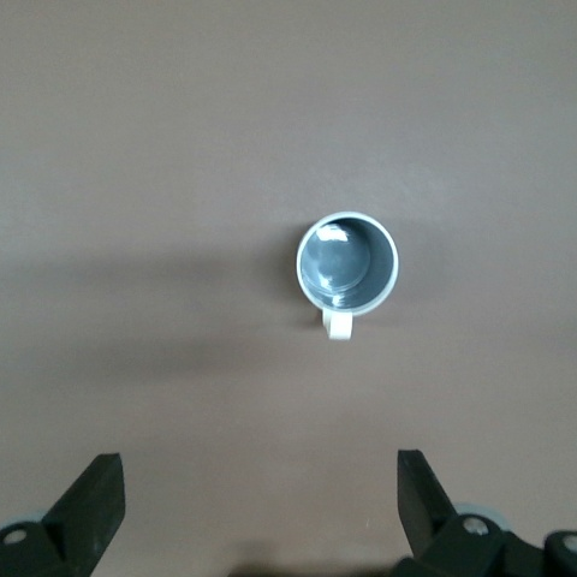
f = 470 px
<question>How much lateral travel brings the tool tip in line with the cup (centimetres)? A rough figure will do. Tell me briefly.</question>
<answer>7 cm to the right or so.</answer>
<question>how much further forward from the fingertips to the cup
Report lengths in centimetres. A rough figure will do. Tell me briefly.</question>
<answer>31 cm ahead.</answer>
